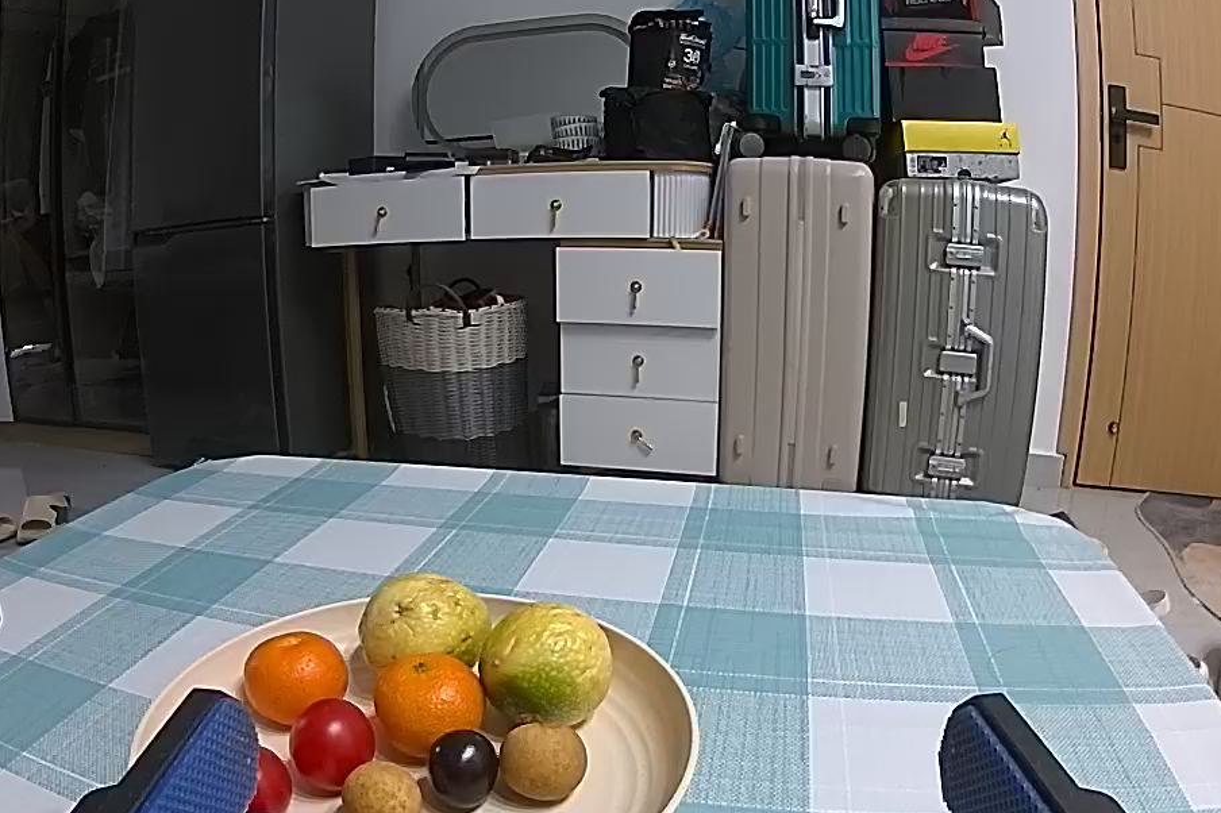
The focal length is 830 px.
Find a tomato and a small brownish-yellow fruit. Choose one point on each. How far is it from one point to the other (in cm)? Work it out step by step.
Tomato: at (331, 736), depth ≈ 25.6 cm
Small brownish-yellow fruit: at (542, 755), depth ≈ 25.6 cm
Gap in the image plane ≈ 7.1 cm
Depth gap = 25.6 - 25.6 = 0.0 cm
Straight-line distance = √(gap in the image plane² + depth gap²) = √(7.1² + 0.0²) = 7.1 cm
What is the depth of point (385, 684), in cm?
28.1
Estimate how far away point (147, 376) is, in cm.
206.1
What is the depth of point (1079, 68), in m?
1.663
